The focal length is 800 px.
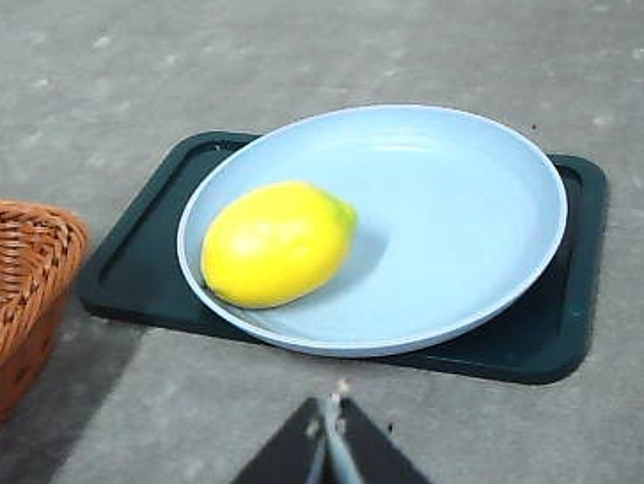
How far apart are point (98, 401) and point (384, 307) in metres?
0.145

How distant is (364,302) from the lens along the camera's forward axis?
0.394m

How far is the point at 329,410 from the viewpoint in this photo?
122mm

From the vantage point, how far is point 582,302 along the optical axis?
37.7 cm

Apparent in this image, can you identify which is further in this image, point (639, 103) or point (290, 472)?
point (639, 103)

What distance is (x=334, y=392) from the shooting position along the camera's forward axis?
366mm

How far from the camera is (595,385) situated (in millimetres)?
349

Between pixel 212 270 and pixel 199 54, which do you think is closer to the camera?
pixel 212 270

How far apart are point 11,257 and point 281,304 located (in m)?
0.144

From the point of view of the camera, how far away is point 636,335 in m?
0.366

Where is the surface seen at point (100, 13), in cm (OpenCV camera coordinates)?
(-19.9, -20.6, 72.9)

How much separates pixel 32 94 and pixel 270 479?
0.593m

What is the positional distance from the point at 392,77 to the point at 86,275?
0.859 ft

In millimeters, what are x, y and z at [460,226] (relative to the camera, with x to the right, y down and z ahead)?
(73, -8, 423)

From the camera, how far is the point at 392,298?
39.3 centimetres

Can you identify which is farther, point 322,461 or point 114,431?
point 114,431

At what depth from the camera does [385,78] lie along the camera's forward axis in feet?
1.879

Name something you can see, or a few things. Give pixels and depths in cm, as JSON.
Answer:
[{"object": "lemon", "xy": [275, 242], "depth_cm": 36.8}, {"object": "light-blue plate", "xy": [474, 213], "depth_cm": 42.7}, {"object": "flat black tray", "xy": [554, 328], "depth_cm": 36.8}]
